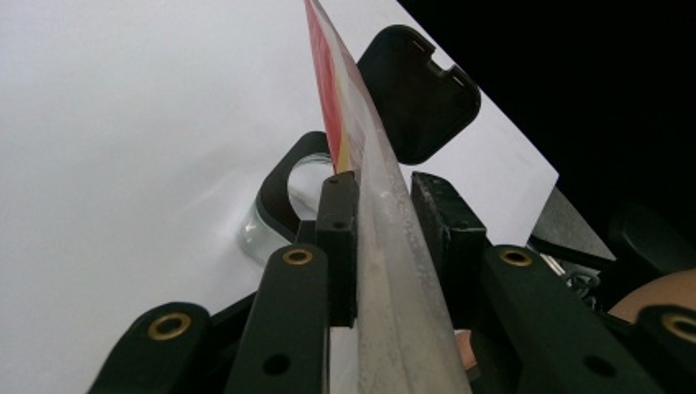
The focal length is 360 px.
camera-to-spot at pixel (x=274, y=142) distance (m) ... 0.315
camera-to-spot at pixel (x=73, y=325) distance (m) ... 0.206
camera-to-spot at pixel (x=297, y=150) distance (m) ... 0.222
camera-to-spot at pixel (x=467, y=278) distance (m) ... 0.082
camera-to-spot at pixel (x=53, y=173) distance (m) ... 0.231
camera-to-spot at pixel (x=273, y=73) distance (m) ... 0.342
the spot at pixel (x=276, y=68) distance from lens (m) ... 0.346
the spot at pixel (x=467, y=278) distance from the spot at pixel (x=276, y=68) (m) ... 0.316
